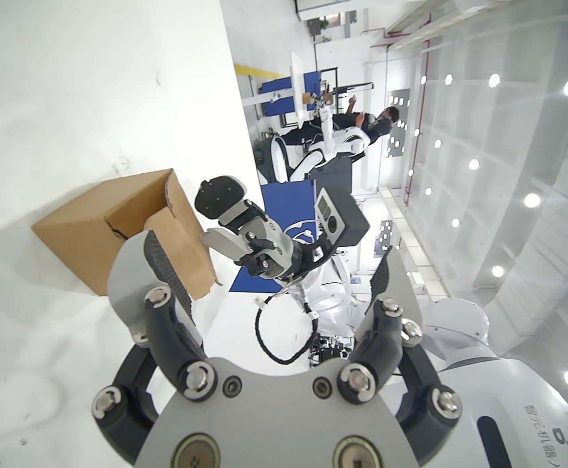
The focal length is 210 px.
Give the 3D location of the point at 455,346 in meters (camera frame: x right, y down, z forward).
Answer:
(0.357, 0.213, 0.399)

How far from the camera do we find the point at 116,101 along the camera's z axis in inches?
8.30

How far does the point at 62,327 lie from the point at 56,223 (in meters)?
0.091

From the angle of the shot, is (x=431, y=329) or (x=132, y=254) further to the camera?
(x=431, y=329)

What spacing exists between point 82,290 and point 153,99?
0.239 metres

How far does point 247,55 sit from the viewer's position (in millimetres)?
2351

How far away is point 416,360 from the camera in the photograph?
73mm

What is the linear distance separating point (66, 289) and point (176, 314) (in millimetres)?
167

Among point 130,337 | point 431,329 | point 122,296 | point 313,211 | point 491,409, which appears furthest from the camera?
point 313,211

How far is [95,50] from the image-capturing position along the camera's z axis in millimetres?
185

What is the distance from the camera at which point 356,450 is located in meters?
0.050

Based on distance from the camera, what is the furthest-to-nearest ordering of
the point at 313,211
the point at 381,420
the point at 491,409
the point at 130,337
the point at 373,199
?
1. the point at 373,199
2. the point at 313,211
3. the point at 491,409
4. the point at 130,337
5. the point at 381,420

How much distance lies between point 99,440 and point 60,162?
0.837 ft

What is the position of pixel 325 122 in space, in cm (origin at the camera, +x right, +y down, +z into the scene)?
(47.9, -115.7, 206.8)

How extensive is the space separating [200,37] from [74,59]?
0.274 meters

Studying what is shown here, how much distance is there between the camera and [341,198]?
0.226m

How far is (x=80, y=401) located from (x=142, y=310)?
190mm

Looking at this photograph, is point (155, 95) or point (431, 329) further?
point (431, 329)

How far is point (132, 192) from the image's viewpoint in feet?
0.483

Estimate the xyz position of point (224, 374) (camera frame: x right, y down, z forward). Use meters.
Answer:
(-0.015, 0.040, 0.061)

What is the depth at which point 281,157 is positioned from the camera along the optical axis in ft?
8.000

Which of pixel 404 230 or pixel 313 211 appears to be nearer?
pixel 313 211

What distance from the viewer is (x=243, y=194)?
0.244 metres
